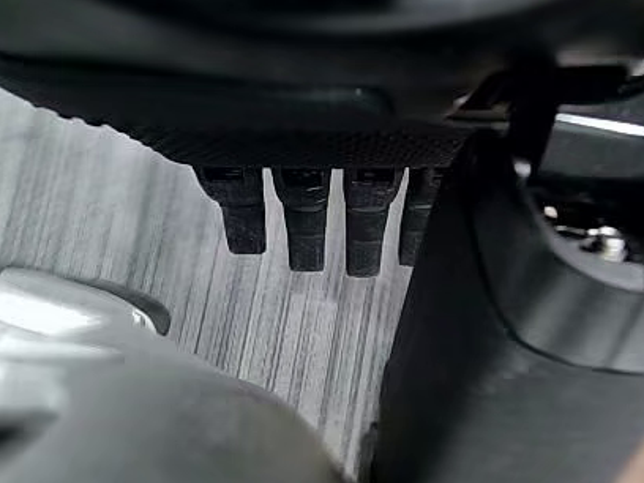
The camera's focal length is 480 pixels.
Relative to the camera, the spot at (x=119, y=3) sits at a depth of 5.3 cm.
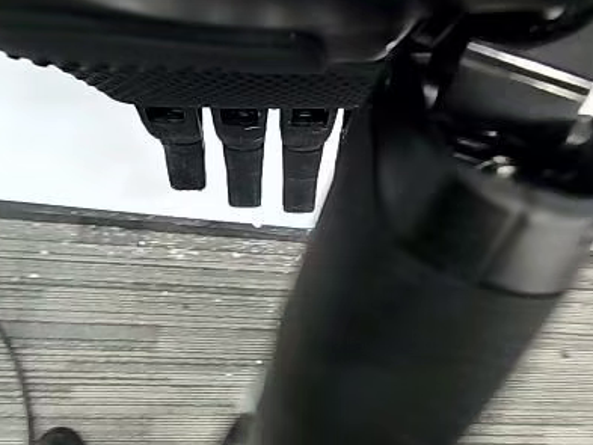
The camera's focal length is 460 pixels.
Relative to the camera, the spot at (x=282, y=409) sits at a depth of 9.1 cm.
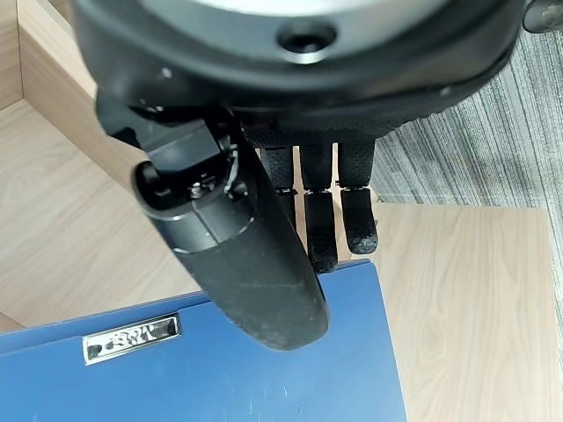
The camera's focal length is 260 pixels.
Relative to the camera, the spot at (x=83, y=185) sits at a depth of 52.7 cm.
